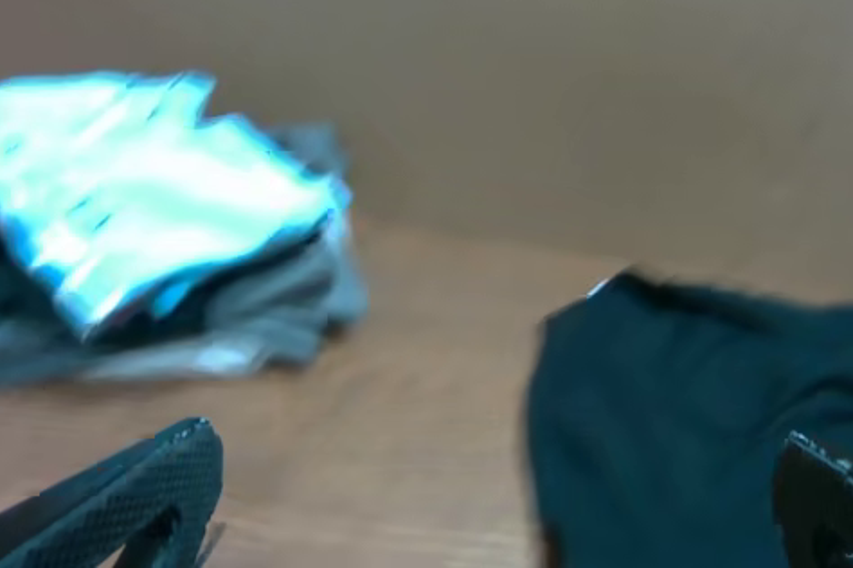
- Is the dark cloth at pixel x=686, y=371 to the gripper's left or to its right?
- right
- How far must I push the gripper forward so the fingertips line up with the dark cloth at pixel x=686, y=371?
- 30.6 cm
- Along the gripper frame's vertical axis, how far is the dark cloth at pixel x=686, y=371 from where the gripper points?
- 22.3 cm down
